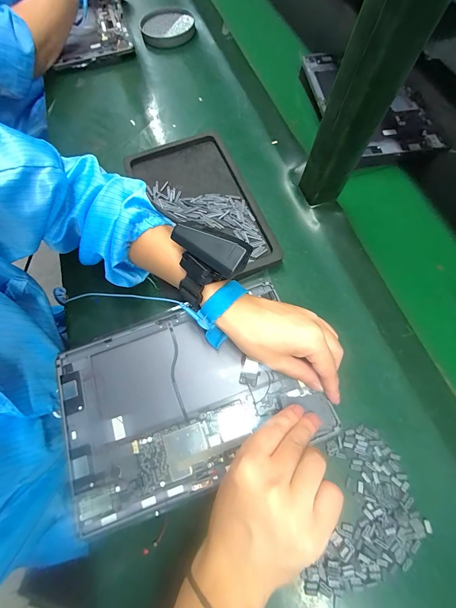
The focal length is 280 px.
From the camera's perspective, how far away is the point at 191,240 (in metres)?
0.244

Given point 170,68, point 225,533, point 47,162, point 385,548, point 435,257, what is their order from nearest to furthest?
point 225,533
point 47,162
point 385,548
point 435,257
point 170,68

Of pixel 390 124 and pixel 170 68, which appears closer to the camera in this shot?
pixel 390 124

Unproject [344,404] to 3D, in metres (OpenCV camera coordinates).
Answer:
(0.121, 0.103, 0.317)

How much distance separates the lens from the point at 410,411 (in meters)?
0.315

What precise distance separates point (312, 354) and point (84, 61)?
680mm

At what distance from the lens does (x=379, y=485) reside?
0.964 ft

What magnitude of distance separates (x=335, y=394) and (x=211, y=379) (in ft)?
0.394

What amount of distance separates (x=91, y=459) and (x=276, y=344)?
208 millimetres

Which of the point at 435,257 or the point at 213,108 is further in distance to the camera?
the point at 213,108

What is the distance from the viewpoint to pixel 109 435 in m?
0.285

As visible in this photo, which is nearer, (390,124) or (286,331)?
(286,331)

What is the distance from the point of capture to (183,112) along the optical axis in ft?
1.552

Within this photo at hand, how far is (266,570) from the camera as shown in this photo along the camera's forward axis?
0.198 m

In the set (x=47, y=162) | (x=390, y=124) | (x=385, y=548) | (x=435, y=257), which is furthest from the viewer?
(x=390, y=124)

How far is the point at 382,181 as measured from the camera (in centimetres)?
41.9

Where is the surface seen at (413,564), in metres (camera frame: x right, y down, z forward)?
(0.159, 0.223, 0.276)

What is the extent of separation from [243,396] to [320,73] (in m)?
0.562

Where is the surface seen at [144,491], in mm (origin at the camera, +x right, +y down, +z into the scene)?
(-77, 167, 269)

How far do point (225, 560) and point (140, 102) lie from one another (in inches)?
25.22

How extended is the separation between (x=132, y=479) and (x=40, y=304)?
204 mm

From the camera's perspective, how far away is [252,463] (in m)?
0.208

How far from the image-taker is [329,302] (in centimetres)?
35.4
